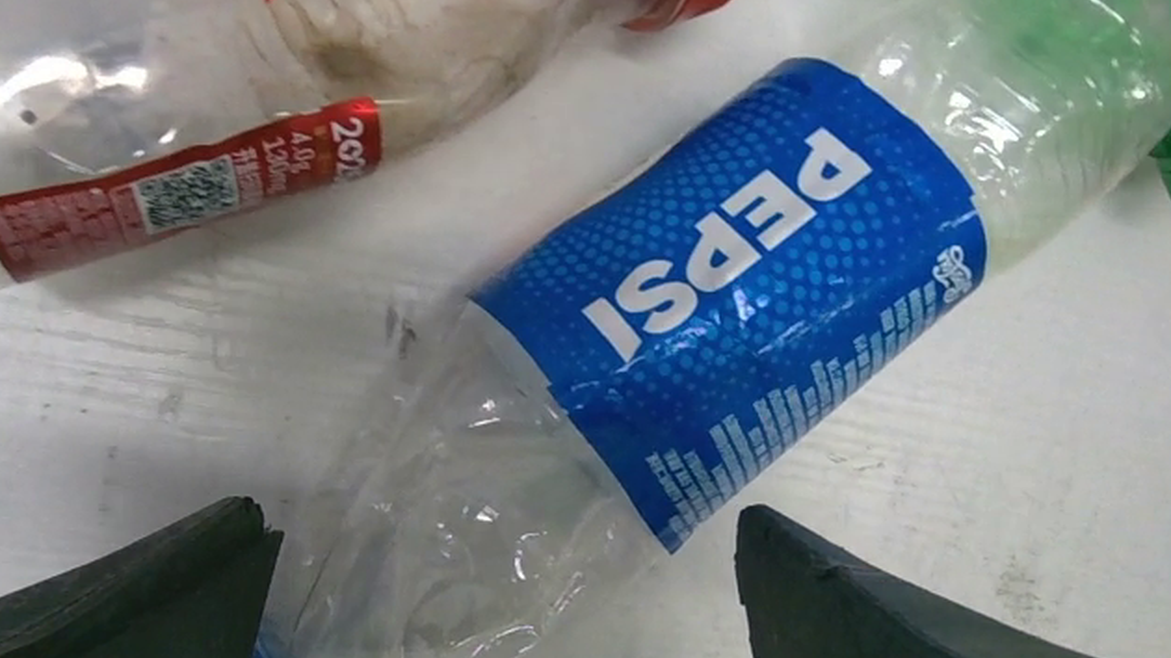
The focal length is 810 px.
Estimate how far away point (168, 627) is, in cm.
10.8
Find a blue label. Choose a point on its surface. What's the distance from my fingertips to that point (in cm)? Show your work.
Where the fingertips would meet: at (497, 517), depth ≈ 14.9 cm
Blue label: at (707, 309), depth ≈ 12.5 cm
Forward = object depth - fingertip depth = 12.5 - 14.9 = -2.4 cm
Right of the fingertips ≈ 3.3 cm
Down from the fingertips ≈ -3.5 cm
Total distance = √(forward² + right² + down²) = √((-2.4)² + 3.3² + (-3.5)²) = 5.4 cm
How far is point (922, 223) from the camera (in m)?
0.129
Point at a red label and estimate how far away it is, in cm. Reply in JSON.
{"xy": [67, 225], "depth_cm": 10.4}
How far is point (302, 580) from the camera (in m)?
0.161
